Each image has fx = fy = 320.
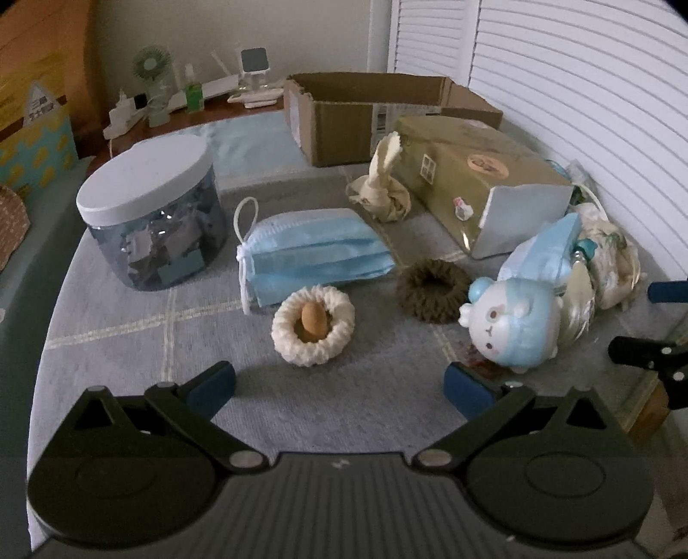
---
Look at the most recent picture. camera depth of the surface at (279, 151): 32.5 cm
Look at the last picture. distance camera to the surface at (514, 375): 14.9 cm
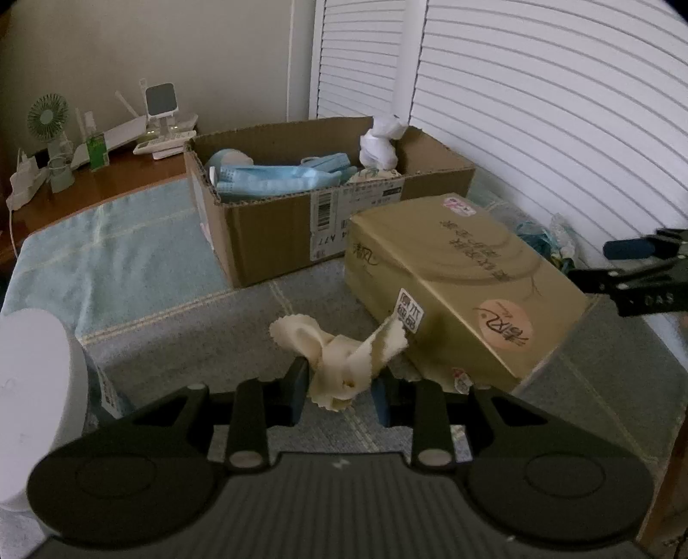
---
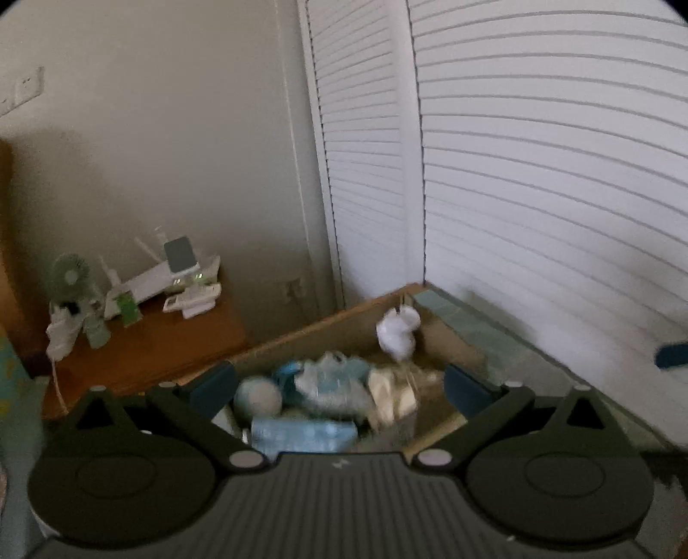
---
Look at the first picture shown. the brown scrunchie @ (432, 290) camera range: 18.0 cm
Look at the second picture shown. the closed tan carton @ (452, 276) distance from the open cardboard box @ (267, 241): 11.4 cm
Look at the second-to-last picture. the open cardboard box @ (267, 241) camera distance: 19.7 cm
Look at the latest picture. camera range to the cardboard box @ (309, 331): 32.3 cm
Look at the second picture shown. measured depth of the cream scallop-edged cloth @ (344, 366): 12.8 cm
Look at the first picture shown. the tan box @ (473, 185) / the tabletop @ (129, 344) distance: 23.2 cm
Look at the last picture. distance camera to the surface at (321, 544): 3.7 cm
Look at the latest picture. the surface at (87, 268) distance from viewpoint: 51.1 cm
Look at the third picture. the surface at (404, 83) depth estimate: 39.6 cm
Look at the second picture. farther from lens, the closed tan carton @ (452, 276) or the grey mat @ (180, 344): the grey mat
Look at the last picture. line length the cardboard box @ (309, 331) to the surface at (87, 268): 53.5 cm
